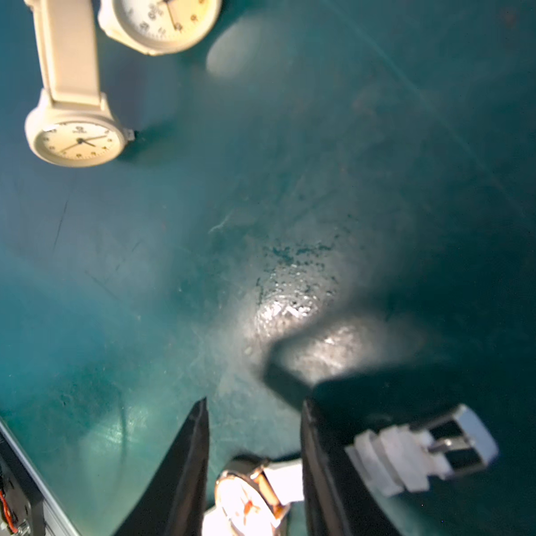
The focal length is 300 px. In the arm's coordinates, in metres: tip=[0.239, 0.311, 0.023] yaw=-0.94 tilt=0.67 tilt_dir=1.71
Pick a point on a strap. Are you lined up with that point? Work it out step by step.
Strap: at (65, 32)
Going straight down, the gripper lands at: (274, 397)
Gap right in the picture ≈ -0.059 m
Gap up in the picture ≈ 0.112 m
Picture right, in the arm's axes = (cos(yaw), sin(yaw)) = (cos(-0.94), sin(-0.94)) = (0.590, -0.808)
Picture up, in the arm's axes = (-sin(yaw), cos(yaw)) = (0.808, 0.590)
Move = gap right × picture right + gap up × picture up = -0.059 × (0.590, -0.808) + 0.112 × (0.808, 0.590) = (0.056, 0.114) m
New position = tip + move = (0.239, 0.311) + (0.056, 0.114) = (0.295, 0.425) m
Distance to move = √(0.056² + 0.114²) = 0.127 m
Lined up (within 0.02 m)? 0.127 ≥ 0.02, so no
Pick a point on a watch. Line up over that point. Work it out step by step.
Watch: at (74, 132)
Going straight down, the gripper lands at: (274, 397)
Gap right in the picture ≈ -0.066 m
Gap up in the picture ≈ 0.086 m
Picture right, in the arm's axes = (cos(yaw), sin(yaw)) = (cos(-0.94), sin(-0.94)) = (0.590, -0.808)
Picture up, in the arm's axes = (-sin(yaw), cos(yaw)) = (0.808, 0.590)
Move = gap right × picture right + gap up × picture up = -0.066 × (0.590, -0.808) + 0.086 × (0.808, 0.590) = (0.031, 0.104) m
New position = tip + move = (0.239, 0.311) + (0.031, 0.104) = (0.270, 0.415) m
Distance to move = √(0.031² + 0.104²) = 0.109 m
Lined up already (within 0.02 m)? 0.109 ≥ 0.02, so no
